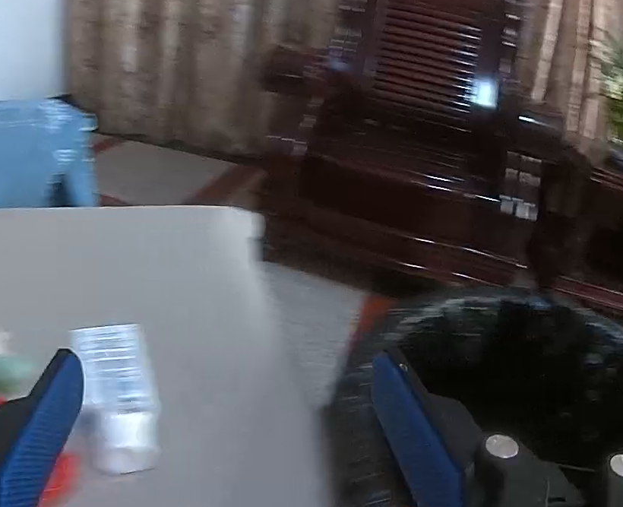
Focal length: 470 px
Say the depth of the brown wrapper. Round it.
No brown wrapper in view.
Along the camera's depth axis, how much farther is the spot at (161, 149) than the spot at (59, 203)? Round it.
About 113 centimetres.
